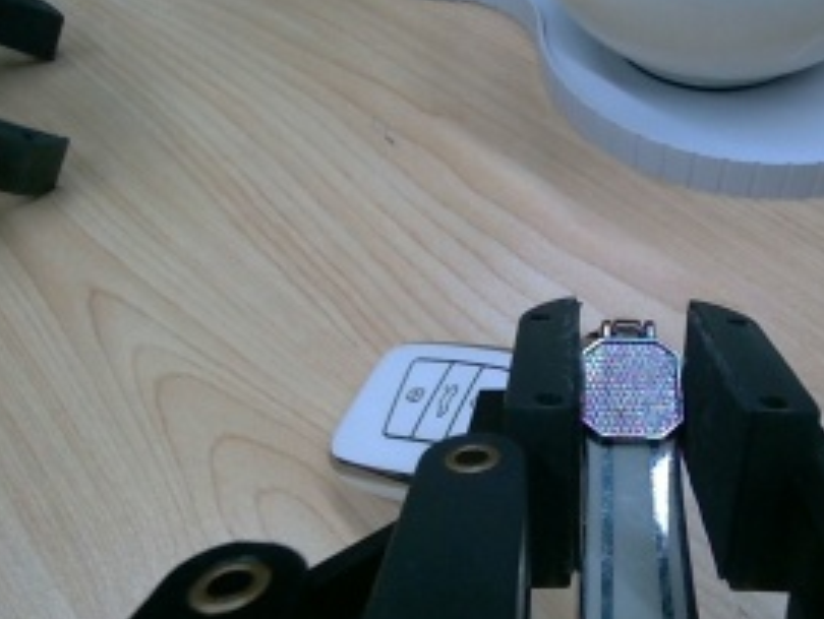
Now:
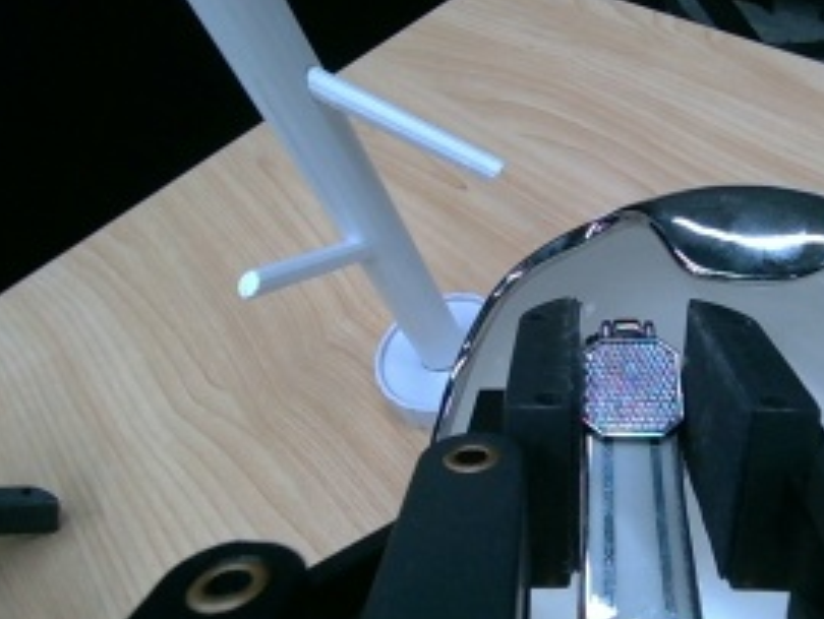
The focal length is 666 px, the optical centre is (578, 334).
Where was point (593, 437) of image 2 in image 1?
moved
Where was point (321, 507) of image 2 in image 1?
[342, 43]
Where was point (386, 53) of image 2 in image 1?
out of view
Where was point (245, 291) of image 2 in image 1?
out of view
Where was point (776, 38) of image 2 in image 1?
out of view
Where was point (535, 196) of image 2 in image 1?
out of view
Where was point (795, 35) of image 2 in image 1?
out of view
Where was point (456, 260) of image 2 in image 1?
out of view
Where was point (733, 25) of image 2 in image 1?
out of view
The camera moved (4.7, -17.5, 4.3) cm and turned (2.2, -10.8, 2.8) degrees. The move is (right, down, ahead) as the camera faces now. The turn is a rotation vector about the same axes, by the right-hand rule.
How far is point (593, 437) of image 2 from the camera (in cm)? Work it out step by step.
Match in image 1: it moved, so can't triangulate
Estimated depth ≈ 9.6 cm
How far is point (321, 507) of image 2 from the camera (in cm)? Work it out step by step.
Match in image 1: (342, 43)
Lens distortion: small
Without the rotation = (342, 43) rotated by (-2.2, 10.8, -2.8) degrees = (466, 94)
Parallax in y = 94 - 507 = -413 px
Pixels from centre = 94 - 334 = -240 px
Depth = (focal length · move down - pixels from centre · move ahead) / parallax = (666 · (-17.5) - (-240) · 4.3) / (-413) = (-11655 - (-1032)) / (-413) = -10623 / (-413) = 25.7 cm
